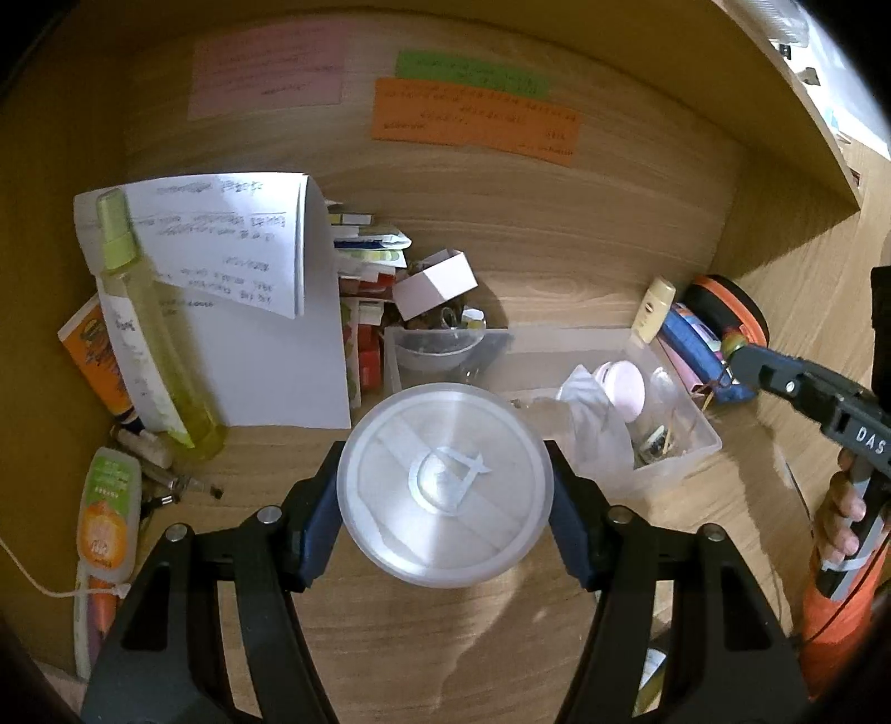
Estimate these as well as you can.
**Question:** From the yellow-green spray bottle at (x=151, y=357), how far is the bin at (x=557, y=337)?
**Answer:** 0.324 m

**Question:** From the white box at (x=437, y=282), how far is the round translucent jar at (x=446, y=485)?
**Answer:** 0.218 m

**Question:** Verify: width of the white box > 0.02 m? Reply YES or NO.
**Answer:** YES

